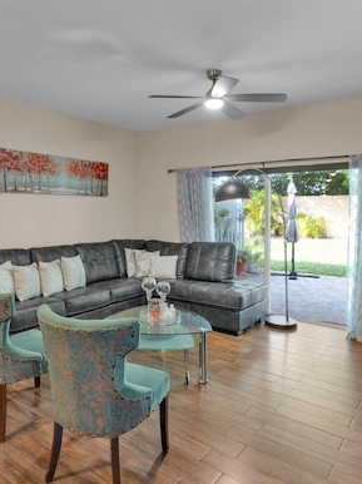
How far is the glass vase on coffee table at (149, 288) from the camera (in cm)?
342.6
